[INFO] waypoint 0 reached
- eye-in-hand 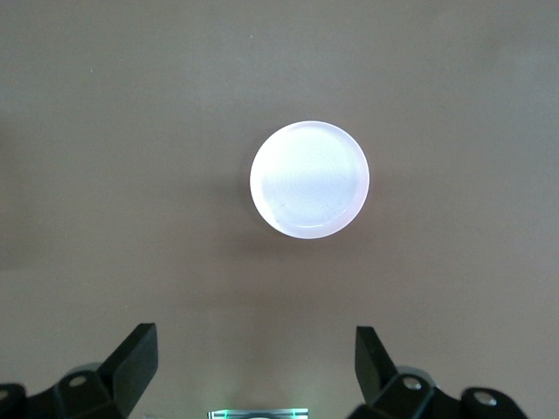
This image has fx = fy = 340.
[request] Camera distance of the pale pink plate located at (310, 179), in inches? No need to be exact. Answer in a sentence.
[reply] The camera sees the pale pink plate located at (310, 179) at a depth of 21 inches.
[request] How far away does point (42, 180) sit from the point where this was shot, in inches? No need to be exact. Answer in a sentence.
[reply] Judging by eye, point (42, 180) is 21 inches from the camera.
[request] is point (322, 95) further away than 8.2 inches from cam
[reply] yes
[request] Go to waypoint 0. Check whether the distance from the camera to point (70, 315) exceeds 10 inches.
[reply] yes
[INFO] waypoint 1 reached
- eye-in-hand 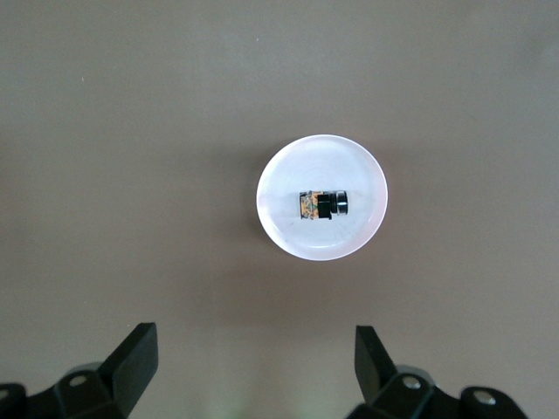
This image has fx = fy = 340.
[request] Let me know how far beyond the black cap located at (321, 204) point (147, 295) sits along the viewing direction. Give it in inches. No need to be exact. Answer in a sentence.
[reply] Point (147, 295) sits deeper in the scene than the black cap located at (321, 204), by 3 inches.
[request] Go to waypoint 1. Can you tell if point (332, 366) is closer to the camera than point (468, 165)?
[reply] no
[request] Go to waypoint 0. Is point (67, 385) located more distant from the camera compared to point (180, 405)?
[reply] no
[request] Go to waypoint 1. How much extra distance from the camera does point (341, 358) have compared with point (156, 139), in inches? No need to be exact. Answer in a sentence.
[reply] With point (156, 139) set to zero depth, point (341, 358) sits at 4 inches.
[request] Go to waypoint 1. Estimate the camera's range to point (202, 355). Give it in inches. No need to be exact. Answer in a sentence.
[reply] Point (202, 355) sits 23 inches from the camera.
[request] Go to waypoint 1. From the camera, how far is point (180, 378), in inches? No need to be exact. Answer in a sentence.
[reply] Point (180, 378) lies at roughly 24 inches from the camera.
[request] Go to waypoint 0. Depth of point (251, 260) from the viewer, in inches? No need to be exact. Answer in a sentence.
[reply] Looking through the camera, point (251, 260) is about 23 inches away.
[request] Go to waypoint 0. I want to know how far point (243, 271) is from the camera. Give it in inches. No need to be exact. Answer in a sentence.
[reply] The distance from the camera to point (243, 271) is 23 inches.
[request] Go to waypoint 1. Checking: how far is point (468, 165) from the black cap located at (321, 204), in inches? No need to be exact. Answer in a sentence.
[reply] As the crow flies, point (468, 165) to the black cap located at (321, 204) is 9 inches.
